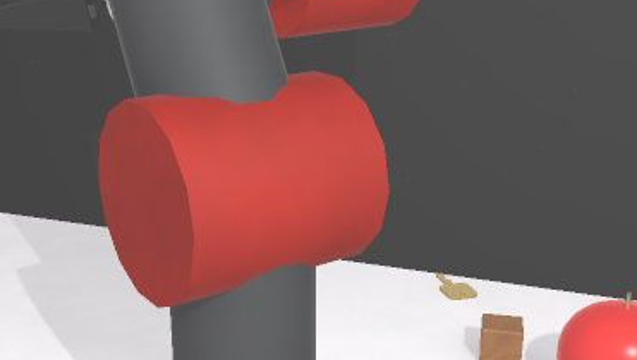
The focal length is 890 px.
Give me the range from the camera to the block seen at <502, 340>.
65.2 centimetres
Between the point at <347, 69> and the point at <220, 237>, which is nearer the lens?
The point at <220, 237>
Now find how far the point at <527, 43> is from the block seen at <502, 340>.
40.5 centimetres
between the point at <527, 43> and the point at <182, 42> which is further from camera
The point at <527, 43>
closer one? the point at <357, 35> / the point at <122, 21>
The point at <122, 21>
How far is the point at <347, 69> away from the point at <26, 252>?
41.4 centimetres
